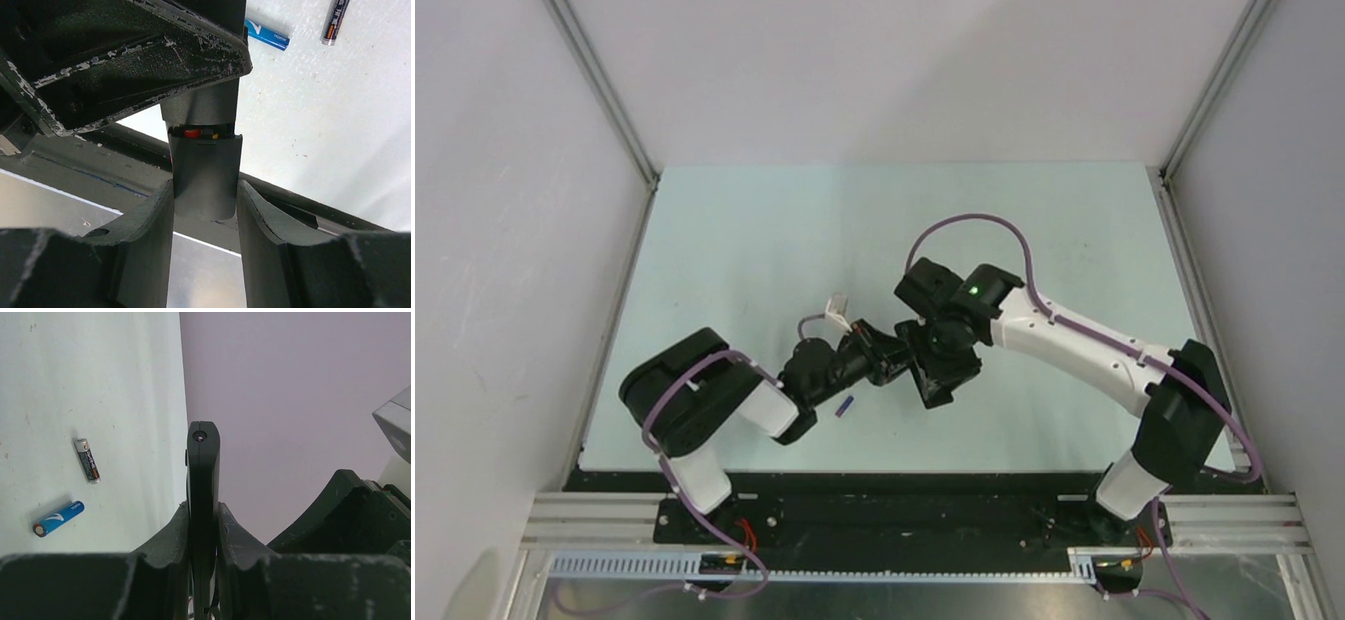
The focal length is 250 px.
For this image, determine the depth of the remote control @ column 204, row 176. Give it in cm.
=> Approximately 13 cm.
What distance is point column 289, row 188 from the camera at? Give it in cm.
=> Approximately 31 cm.
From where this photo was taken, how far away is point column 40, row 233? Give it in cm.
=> Approximately 3 cm.
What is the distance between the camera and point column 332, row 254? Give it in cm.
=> Approximately 4 cm.
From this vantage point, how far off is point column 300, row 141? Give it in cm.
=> Approximately 27 cm.
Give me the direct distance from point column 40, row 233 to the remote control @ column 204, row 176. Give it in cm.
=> Approximately 10 cm.
